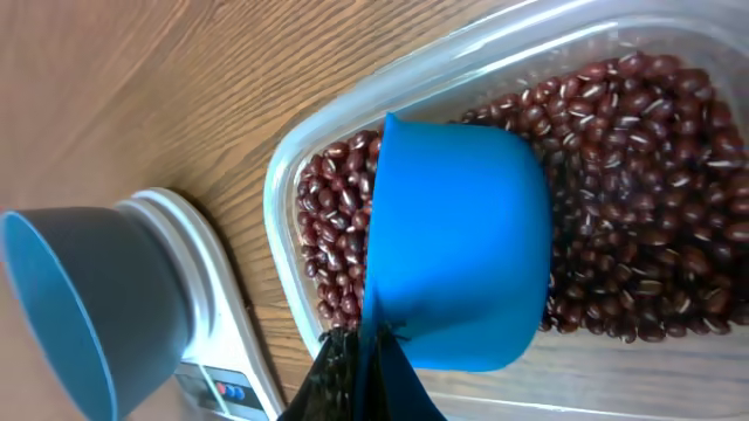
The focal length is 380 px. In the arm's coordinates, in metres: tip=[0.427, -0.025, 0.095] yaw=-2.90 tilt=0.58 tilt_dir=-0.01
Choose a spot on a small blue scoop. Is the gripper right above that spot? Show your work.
Small blue scoop: at (461, 234)
Where the gripper would land: (489, 229)
Gap right in the picture: about 0.013 m, ignoring height (the point only appears left of the landing spot because of the viewpoint)
Gap up in the picture: about 0.026 m
Picture right, in the arm's axes = (cos(yaw), sin(yaw)) = (cos(-2.90), sin(-2.90)) = (-0.971, -0.239)
Picture up, in the arm's axes = (-sin(yaw), cos(yaw)) = (0.239, -0.971)
Move = gap right * picture right + gap up * picture up = 0.013 * (-0.971, -0.239) + 0.026 * (0.239, -0.971) = (-0.006, -0.028) m
Goal = tip + move = (0.427, -0.025) + (-0.006, -0.028) = (0.421, -0.053) m
Distance to move = sqrt((-0.006)^2 + (-0.028)^2) = 0.029 m
Lined up (within 0.02 m)? 0.029 >= 0.02, so no
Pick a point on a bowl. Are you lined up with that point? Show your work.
Bowl: at (95, 291)
Where the gripper would land: (489, 229)
Gap right in the picture: about -0.197 m
Gap up in the picture: about -0.050 m
Picture right, in the arm's axes = (cos(yaw), sin(yaw)) = (cos(-2.90), sin(-2.90)) = (-0.971, -0.239)
Picture up, in the arm's axes = (-sin(yaw), cos(yaw)) = (0.239, -0.971)
Move = gap right * picture right + gap up * picture up = -0.197 * (-0.971, -0.239) + (-0.050) * (0.239, -0.971) = (0.179, 0.096) m
Goal = tip + move = (0.427, -0.025) + (0.179, 0.096) = (0.606, 0.071) m
Distance to move = sqrt(0.179^2 + 0.096^2) = 0.203 m
Lined up (within 0.02 m)? 0.203 >= 0.02, so no
